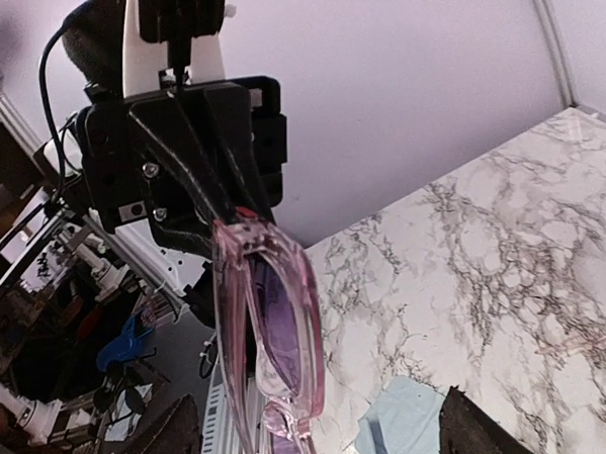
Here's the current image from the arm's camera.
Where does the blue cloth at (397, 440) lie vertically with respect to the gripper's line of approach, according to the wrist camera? Down 23.9 centimeters
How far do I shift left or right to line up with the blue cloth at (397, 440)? Right 8.5 centimeters
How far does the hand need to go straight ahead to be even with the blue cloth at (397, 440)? Roughly 13.2 centimeters
